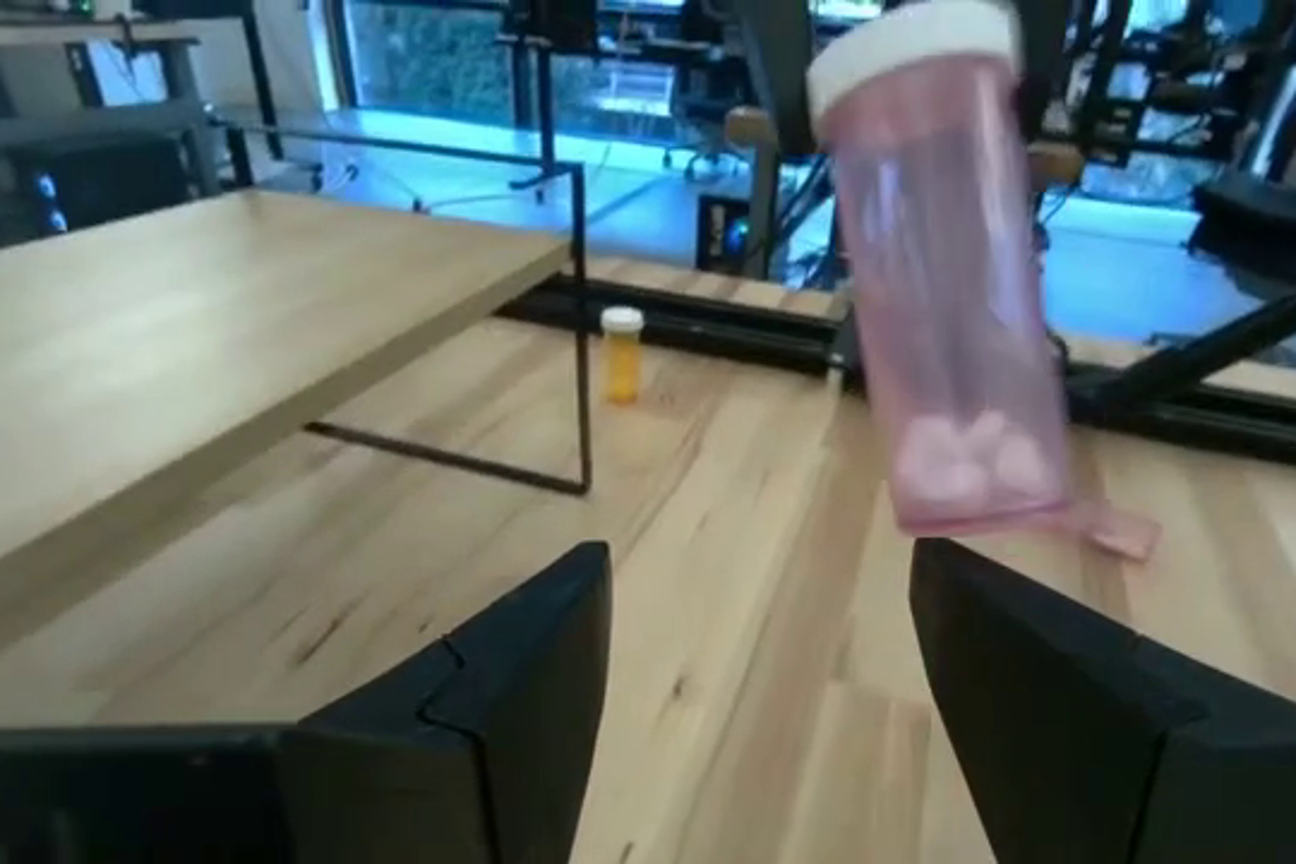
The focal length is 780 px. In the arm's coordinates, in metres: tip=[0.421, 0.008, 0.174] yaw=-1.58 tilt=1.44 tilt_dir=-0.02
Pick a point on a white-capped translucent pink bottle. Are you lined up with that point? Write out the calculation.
White-capped translucent pink bottle: at (946, 315)
Going straight down, the gripper lands: below the image
Gap right in the image ≈ 0.017 m
Gap up in the image ≈ -0.001 m
Image right, in the arm's axes = (cos(yaw), sin(yaw)) = (cos(-1.58), sin(-1.58)) = (-0.009, -1.000)
Image up, in the arm's axes = (-sin(yaw), cos(yaw)) = (1.000, -0.009)
Move = gap right × image right + gap up × image up = 0.017 × (-0.009, -1.000) + (-0.001) × (1.000, -0.009) = (-0.001, -0.017) m
Target = tip + move = (0.421, 0.008) + (-0.001, -0.017) = (0.420, -0.009) m
Distance to move = √((-0.001)² + (-0.017)²) = 0.017 m
Lined up (within 0.02 m)? 0.017 < 0.02, so yes
